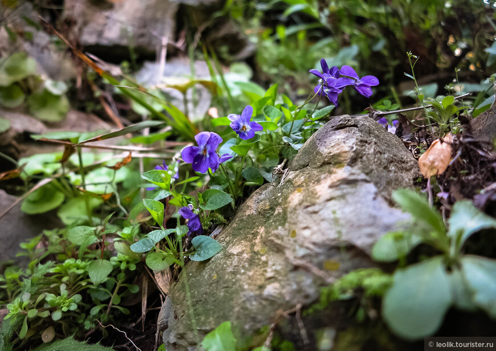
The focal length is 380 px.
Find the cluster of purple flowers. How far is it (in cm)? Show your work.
Location: (214, 141)
Edge pixels: (188, 163), (252, 113)
Span in the image = √((252 - 188)² + (163 - 113)²) = 81 px
True span ≈ 3.8 cm
Depth = focal length × true span / span in the image = 380 × 3.8 / 81 = 17.8 cm
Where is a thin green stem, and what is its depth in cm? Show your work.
Location: (84, 186)
Edge pixels: (78, 146), (90, 226)
Span in the image = √((90 - 78)² + (226 - 146)²) = 81 px
True span ≈ 5.1 cm
Depth = focal length × true span / span in the image = 380 × 5.1 / 81 = 23.9 cm
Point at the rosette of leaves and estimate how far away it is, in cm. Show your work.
Location: (62, 302)
Edge pixels: (45, 307), (79, 294)
Span in the image = √((79 - 45)² + (307 - 294)²) = 36 px
True span ≈ 1.7 cm
Depth = focal length × true span / span in the image = 380 × 1.7 / 36 = 17.9 cm
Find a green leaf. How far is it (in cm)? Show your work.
Location: (126, 131)
Edge pixels: (79, 143), (162, 122)
Span in the image = √((162 - 79)² + (143 - 122)²) = 86 px
True span ≈ 5.4 cm
Depth = focal length × true span / span in the image = 380 × 5.4 / 86 = 23.9 cm
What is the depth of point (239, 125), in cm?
18.4
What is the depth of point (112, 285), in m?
0.196
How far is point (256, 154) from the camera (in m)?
0.206
